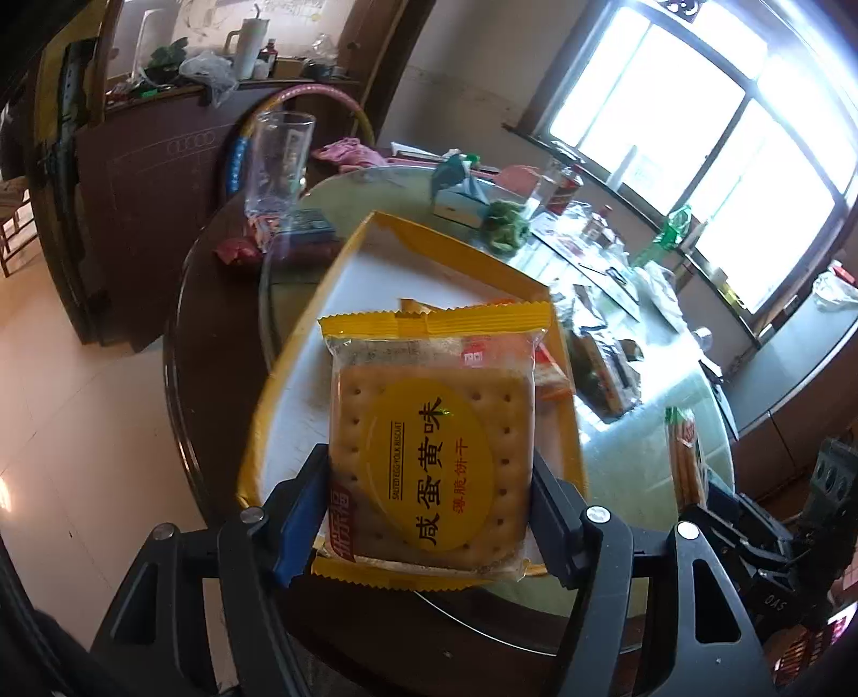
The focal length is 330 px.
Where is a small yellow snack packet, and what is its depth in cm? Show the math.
Position in the image: (433, 393)
Edges: (329, 443), (533, 440)
Size in pixels = sqrt((533 - 329)**2 + (443 - 440)**2) = 204 px
Real size ~ 6.4 cm
Distance = focal length * real size / size in pixels = 330 * 6.4 / 204 = 10.4 cm
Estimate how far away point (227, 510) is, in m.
0.187
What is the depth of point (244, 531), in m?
0.063
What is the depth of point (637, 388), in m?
0.369
